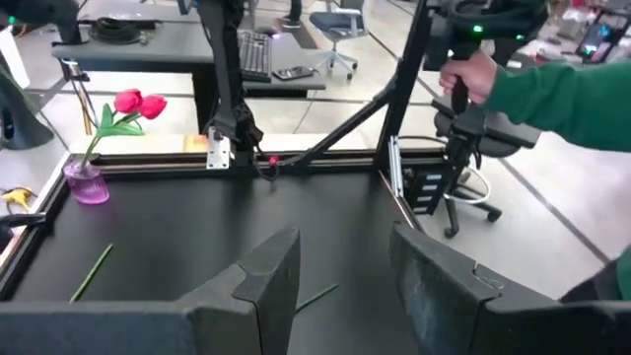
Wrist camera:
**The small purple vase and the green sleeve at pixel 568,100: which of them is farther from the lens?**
The small purple vase.

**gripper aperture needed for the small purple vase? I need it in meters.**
0.066 metres.

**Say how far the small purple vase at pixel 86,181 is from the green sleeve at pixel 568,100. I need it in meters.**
0.832 metres.

